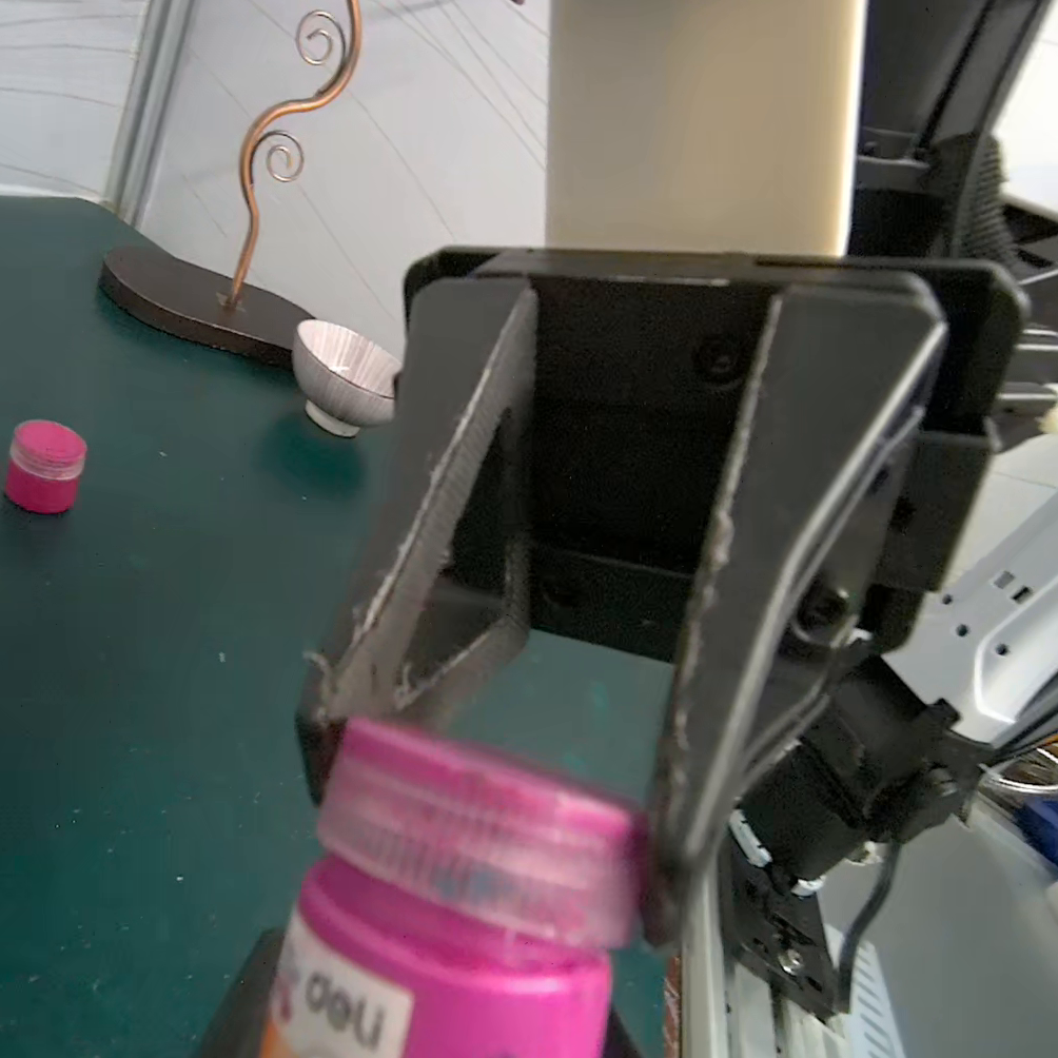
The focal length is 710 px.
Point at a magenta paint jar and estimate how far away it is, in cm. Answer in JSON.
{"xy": [443, 1056], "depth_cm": 6.1}
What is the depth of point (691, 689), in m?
0.071
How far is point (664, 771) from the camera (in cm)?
7.0
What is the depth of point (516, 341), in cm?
10.8
